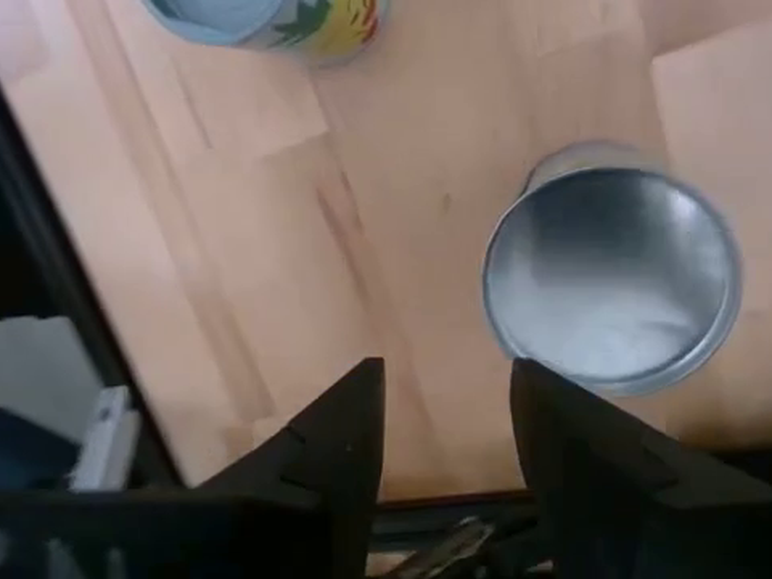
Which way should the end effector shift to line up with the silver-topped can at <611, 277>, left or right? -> right
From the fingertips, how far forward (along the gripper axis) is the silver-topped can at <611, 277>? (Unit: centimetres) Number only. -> 4.0
